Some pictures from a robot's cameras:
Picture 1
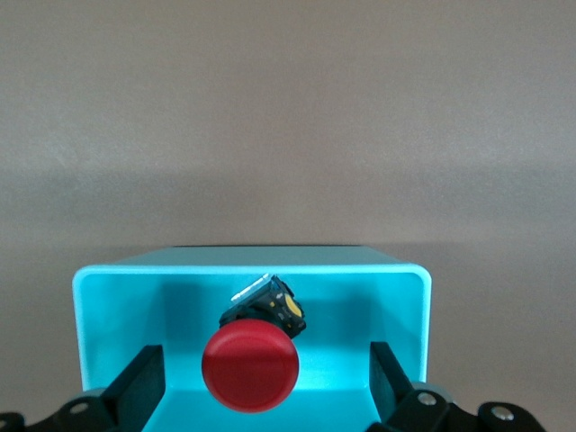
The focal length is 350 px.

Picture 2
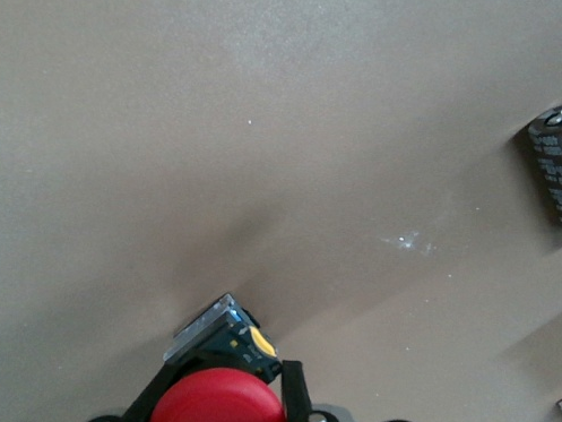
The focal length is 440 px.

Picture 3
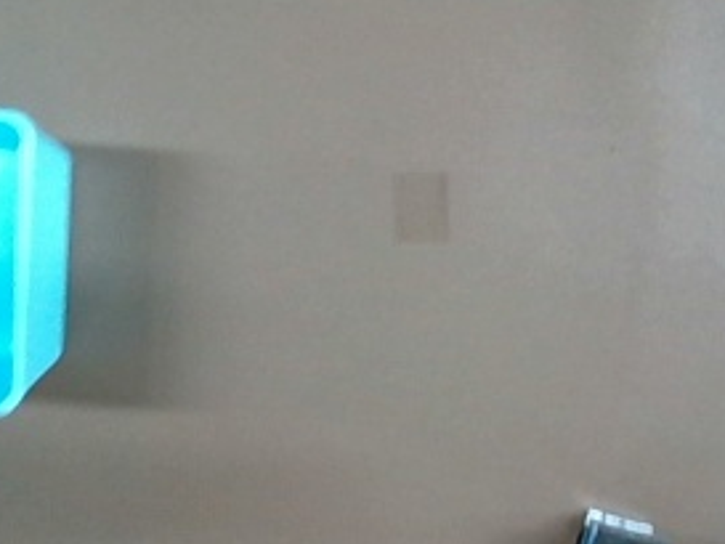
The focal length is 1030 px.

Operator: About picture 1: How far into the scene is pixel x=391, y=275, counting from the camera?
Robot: 19.1 cm.
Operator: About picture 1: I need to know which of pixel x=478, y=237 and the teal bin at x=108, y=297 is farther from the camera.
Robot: Pixel x=478, y=237.
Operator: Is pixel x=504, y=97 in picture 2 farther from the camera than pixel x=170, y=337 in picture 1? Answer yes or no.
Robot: No.
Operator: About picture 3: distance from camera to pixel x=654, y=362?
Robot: 45.2 cm.
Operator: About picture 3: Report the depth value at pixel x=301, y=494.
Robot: 46.0 cm.
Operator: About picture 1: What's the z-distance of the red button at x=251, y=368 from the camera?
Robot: 14.4 cm.
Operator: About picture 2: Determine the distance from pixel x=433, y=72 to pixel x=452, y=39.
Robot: 1.5 cm.
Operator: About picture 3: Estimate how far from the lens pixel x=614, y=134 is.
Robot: 44.5 cm.
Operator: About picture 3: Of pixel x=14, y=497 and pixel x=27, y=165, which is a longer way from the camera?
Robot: Pixel x=14, y=497.
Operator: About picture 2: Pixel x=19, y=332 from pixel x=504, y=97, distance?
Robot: 23.1 cm.
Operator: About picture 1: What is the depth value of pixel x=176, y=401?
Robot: 22.1 cm.
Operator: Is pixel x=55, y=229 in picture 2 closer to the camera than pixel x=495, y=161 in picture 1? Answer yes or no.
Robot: Yes.
